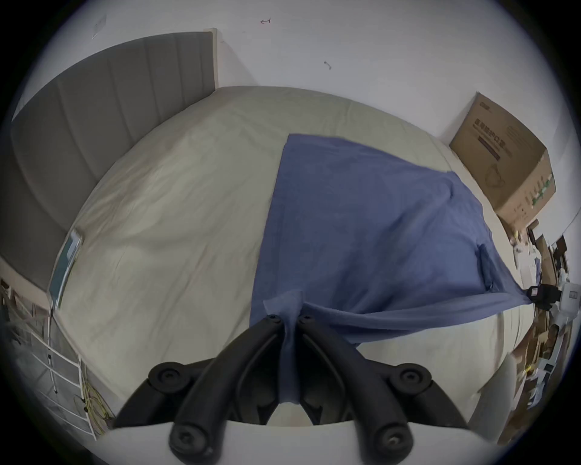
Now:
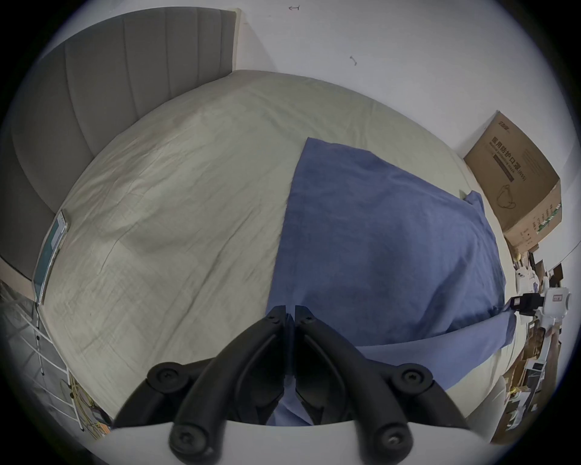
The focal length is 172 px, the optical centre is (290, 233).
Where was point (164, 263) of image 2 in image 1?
[166, 258]
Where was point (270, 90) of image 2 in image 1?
[249, 106]
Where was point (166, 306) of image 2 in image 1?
[168, 291]
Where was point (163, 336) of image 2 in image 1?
[165, 315]
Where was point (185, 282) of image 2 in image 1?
[183, 270]
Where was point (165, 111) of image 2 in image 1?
[157, 136]
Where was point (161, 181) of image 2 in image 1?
[161, 197]
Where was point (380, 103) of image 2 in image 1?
[357, 103]
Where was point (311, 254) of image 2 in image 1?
[280, 241]
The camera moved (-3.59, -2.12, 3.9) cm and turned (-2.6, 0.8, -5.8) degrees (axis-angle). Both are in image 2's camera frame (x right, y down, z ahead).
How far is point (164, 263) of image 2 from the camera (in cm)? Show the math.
Match in image 1: (166, 258)
Lens distortion: too large to triangulate
Depth by eye ≈ 13.5 cm
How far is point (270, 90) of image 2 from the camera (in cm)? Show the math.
Match in image 1: (249, 106)
Lens distortion: too large to triangulate
Depth by eye ≈ 40.2 cm
